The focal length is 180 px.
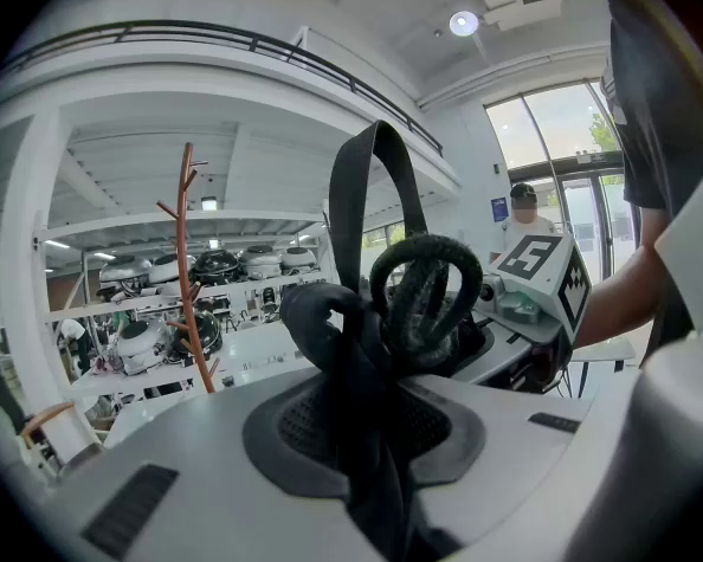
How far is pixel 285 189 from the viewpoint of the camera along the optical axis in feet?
9.590

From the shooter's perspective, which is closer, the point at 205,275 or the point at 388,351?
the point at 388,351

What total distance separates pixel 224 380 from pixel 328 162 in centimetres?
285.4

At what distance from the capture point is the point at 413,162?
2.140 m

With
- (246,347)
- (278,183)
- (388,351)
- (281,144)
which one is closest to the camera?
(388,351)

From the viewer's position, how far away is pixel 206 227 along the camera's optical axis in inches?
43.26

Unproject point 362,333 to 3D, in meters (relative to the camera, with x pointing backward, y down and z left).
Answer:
(-0.092, 0.027, -0.006)

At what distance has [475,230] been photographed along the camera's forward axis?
10.935 feet

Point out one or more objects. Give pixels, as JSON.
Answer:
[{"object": "coat rack", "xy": [184, 254]}]

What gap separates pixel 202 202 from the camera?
199.0 cm

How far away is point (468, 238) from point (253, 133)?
13.796 feet

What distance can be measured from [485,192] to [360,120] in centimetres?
312.5

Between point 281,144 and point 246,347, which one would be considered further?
point 281,144

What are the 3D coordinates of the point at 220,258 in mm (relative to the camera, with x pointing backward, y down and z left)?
(-1042, -145, 864)

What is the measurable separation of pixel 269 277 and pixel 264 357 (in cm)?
54.0

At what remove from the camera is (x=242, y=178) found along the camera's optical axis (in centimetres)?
218.9

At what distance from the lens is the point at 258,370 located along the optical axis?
139.1cm

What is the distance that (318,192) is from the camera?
3.270m
